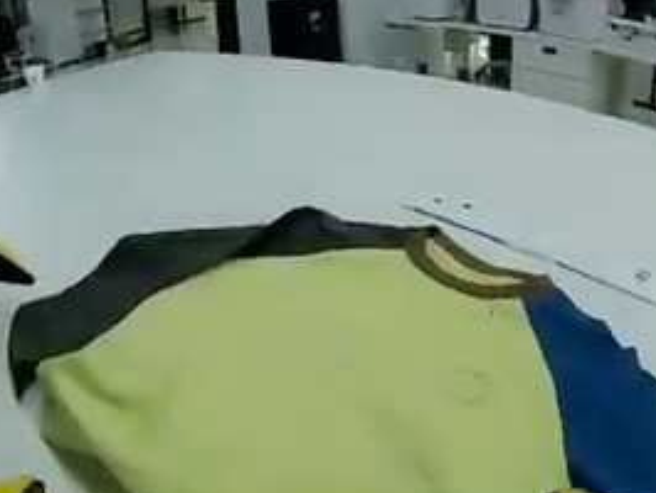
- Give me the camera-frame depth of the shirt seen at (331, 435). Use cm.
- Around 28.4 centimetres.
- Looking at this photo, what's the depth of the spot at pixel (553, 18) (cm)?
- 204.5 centimetres from the camera.
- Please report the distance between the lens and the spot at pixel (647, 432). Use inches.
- 10.5 inches or so.
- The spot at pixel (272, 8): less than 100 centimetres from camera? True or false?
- false
